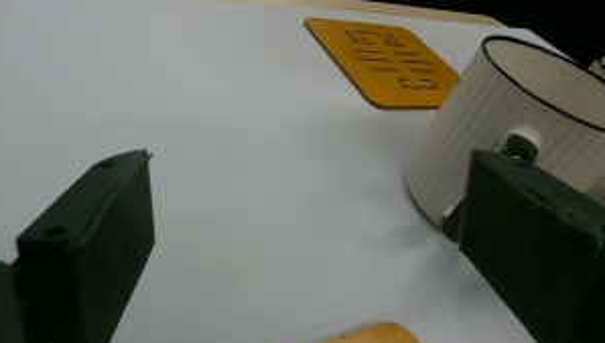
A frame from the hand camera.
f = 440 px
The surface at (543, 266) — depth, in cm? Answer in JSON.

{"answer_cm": 8.0}

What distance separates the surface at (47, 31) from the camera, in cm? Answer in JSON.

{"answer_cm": 27.9}

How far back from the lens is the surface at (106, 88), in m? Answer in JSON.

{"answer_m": 0.259}

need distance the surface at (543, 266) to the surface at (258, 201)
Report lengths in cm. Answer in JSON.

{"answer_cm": 16.8}

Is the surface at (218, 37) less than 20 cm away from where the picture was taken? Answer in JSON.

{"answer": false}

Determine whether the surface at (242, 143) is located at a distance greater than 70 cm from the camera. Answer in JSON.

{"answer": false}

